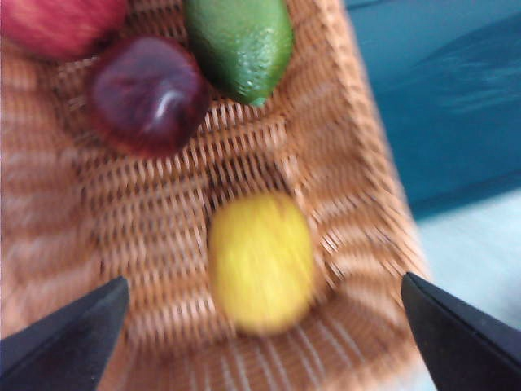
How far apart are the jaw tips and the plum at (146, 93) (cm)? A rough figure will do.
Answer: Close to 10 cm.
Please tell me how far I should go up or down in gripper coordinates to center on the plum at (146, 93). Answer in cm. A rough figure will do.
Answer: Go 6 cm up.
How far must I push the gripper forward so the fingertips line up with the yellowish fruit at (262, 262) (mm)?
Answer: The yellowish fruit at (262, 262): 49 mm.
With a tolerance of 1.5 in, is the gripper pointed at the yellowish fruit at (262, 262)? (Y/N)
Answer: Y
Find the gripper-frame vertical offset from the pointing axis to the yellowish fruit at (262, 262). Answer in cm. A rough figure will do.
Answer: It's 2 cm down.
